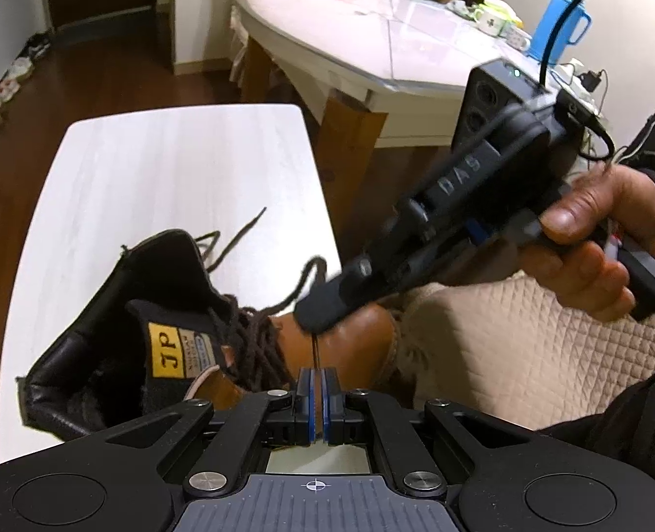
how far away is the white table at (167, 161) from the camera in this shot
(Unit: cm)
45.4 cm

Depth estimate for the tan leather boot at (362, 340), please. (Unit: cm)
29.3 cm

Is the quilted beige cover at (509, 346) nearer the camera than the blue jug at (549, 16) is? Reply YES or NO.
YES

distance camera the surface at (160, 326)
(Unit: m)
0.166 m

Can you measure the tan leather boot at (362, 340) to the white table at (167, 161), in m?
0.359 m

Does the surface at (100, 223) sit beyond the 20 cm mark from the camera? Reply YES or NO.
YES

